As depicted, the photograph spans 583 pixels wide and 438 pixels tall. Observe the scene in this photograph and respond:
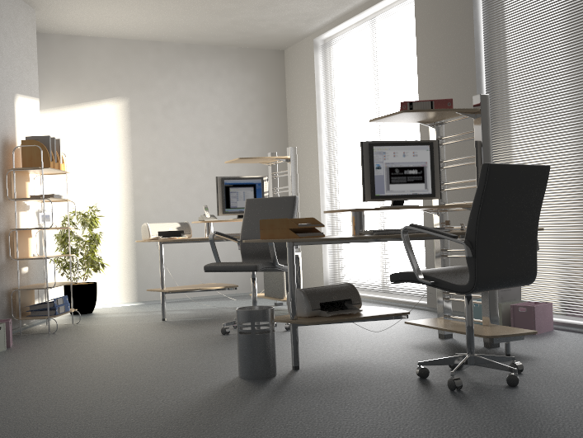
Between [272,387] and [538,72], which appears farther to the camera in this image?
[538,72]

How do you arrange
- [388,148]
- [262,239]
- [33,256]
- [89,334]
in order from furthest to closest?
1. [33,256]
2. [89,334]
3. [388,148]
4. [262,239]

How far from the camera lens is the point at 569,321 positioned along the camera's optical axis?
510 centimetres

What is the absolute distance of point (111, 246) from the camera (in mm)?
8137

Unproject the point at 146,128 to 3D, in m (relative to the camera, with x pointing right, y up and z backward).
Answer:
(-1.65, 1.03, -8.34)

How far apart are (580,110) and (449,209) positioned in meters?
1.14

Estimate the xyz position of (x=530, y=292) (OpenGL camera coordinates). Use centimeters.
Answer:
(179, -55, -544)

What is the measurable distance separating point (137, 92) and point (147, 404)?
5.52 metres

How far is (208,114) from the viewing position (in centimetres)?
865

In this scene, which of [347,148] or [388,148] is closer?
[388,148]

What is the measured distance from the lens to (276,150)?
9.01 m

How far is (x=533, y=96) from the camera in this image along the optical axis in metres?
5.34

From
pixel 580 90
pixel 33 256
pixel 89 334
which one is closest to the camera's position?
pixel 580 90

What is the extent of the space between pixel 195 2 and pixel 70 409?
473cm

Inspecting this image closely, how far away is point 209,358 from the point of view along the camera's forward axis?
15.0 feet

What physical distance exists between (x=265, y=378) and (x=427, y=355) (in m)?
1.04

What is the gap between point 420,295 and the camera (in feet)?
22.5

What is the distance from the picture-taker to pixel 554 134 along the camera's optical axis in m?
5.17

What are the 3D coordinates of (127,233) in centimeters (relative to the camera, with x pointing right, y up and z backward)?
(-184, -16, -822)

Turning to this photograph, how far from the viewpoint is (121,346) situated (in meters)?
5.19

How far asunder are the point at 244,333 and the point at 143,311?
368 cm

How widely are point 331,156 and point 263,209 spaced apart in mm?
2575

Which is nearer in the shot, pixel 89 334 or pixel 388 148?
pixel 388 148
